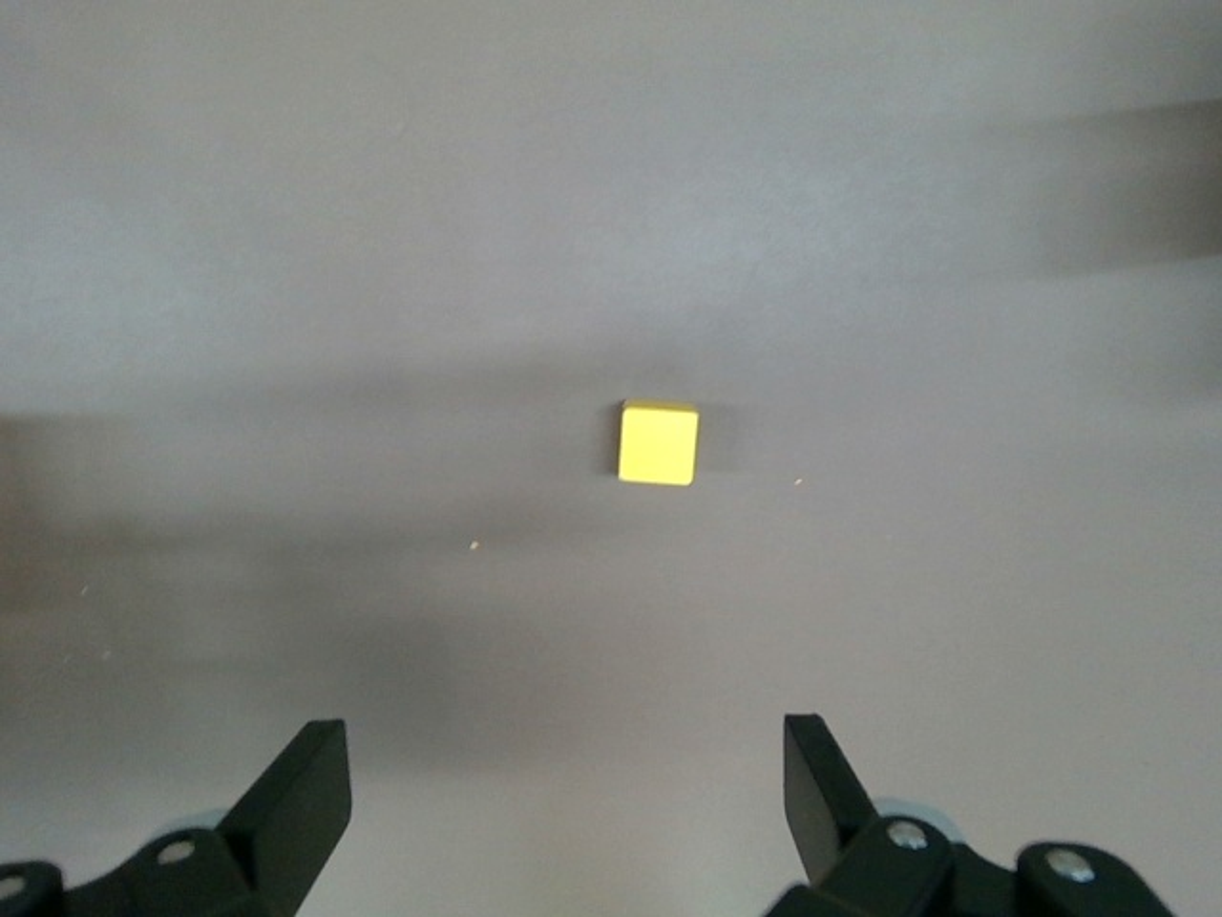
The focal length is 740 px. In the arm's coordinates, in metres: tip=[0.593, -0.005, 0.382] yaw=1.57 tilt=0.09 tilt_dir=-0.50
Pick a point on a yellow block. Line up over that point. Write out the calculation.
Yellow block: at (659, 442)
Going straight down, the gripper lands at: (617, 449)
Error right in the picture ≈ 0.028 m
Error up in the picture ≈ 0.005 m
Picture right, in the arm's axes = (cos(yaw), sin(yaw)) = (cos(1.57), sin(1.57)) = (0.001, 1.000)
Picture up, in the arm's axes = (-sin(yaw), cos(yaw)) = (-1.000, 0.001)
Move = error right × picture right + error up × picture up = 0.028 × (0.001, 1.000) + 0.005 × (-1.000, 0.001) = (-0.005, 0.028) m
New position = tip + move = (0.593, -0.005) + (-0.005, 0.028) = (0.588, 0.023) m
Distance to move = √((-0.005)² + 0.028²) = 0.028 m
Already lined up (within 0.02 m)? 0.028 ≥ 0.02, so no
